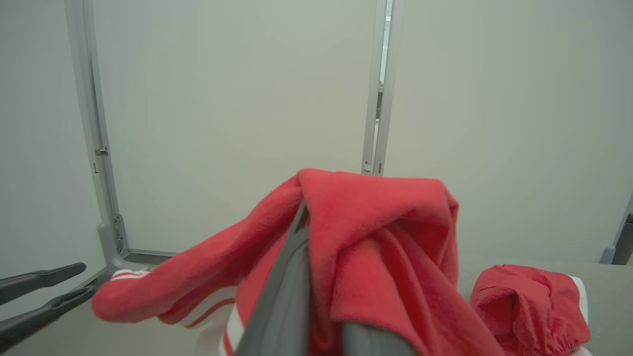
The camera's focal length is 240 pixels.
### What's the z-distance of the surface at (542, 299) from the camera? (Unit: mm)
276 millimeters

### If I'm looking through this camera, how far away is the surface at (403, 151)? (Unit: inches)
33.6 inches

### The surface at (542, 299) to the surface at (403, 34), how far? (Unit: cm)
78.4 centimeters

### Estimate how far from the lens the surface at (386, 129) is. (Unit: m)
0.840 meters

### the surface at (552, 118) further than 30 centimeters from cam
Yep

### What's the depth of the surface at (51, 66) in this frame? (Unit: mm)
637 millimeters

